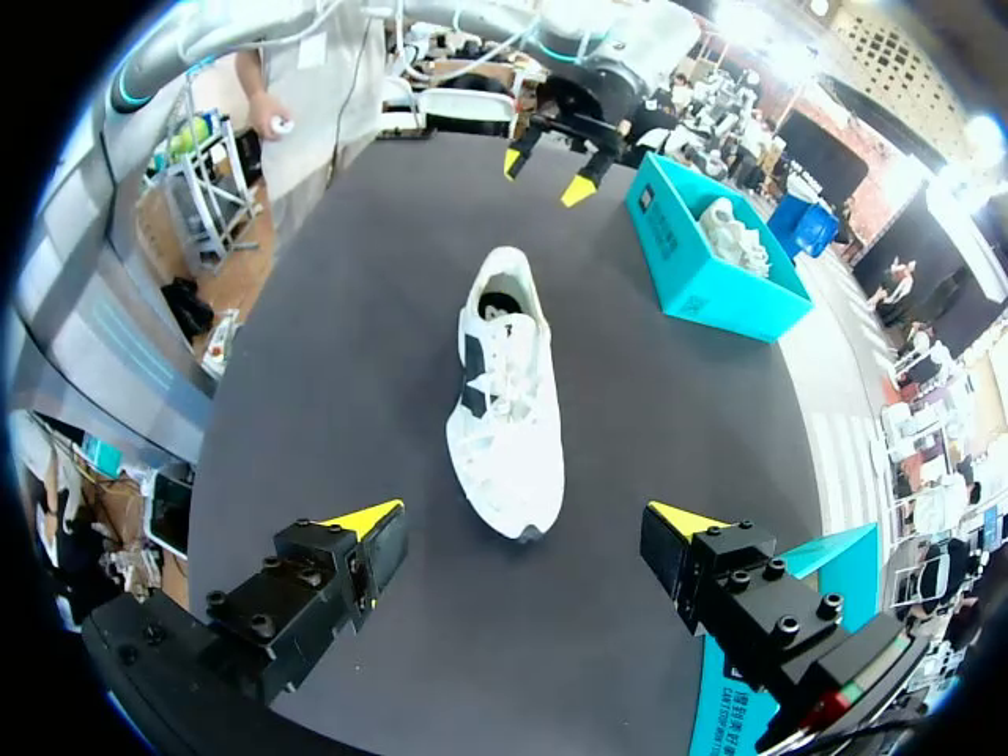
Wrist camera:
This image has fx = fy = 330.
Query: What's the shoe at (507,399)'s width? Use mm.
Result: 92
Query: Find the depth of the shoe at (507,399). Use mm.
Result: 291
